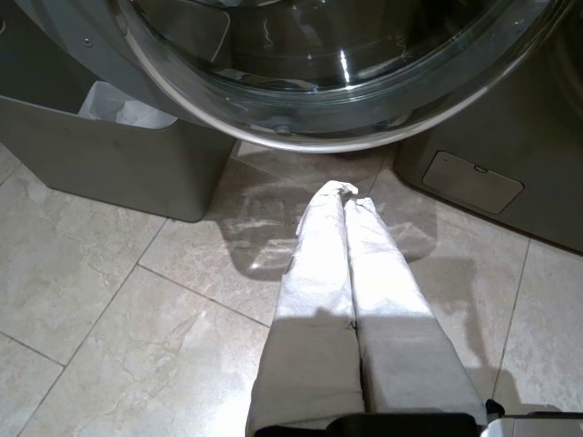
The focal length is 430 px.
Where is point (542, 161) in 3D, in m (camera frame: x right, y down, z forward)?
(0.406, -0.092, 0.685)

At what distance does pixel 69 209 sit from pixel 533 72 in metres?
0.84

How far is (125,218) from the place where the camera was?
85.3 centimetres

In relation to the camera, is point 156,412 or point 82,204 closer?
point 156,412

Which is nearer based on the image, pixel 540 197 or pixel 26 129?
pixel 26 129

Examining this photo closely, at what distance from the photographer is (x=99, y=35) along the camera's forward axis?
1.284ft

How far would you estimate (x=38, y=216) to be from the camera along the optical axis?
33.60 inches

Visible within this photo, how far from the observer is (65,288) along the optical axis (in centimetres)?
78.6

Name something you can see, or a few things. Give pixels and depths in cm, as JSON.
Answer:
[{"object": "floor tiles", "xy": [48, 284], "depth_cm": 78.9}]

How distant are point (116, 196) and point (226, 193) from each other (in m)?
0.21

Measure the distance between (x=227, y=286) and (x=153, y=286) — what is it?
0.14m

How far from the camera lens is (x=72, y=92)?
890 millimetres

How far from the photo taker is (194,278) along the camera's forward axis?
80.2 cm

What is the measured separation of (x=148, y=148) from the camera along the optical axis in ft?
2.04

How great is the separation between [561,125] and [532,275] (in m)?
0.33

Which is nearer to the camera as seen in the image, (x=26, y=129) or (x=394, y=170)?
(x=26, y=129)

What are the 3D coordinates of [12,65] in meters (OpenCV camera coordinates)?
(-0.477, -0.261, 0.748)

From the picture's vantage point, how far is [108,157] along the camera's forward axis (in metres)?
0.68
